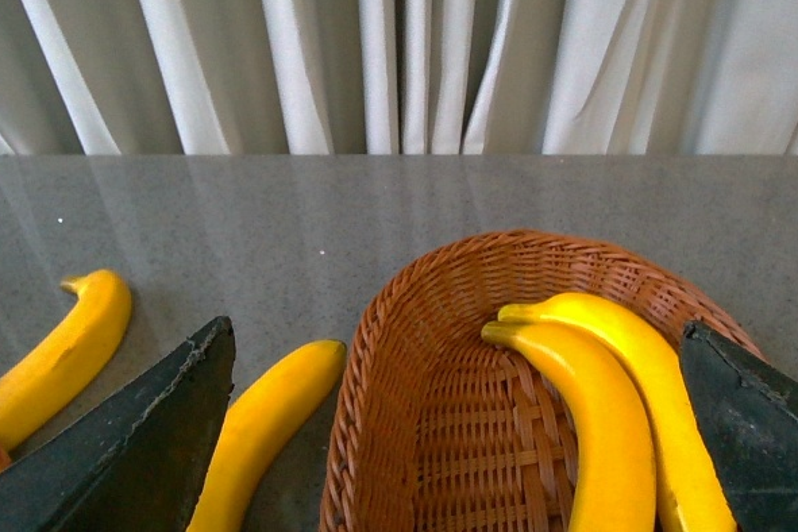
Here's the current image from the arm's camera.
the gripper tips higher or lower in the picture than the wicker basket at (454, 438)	Higher.
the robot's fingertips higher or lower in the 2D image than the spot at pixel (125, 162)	Lower.
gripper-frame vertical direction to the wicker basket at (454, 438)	Down.
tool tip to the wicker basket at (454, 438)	25.2 cm.
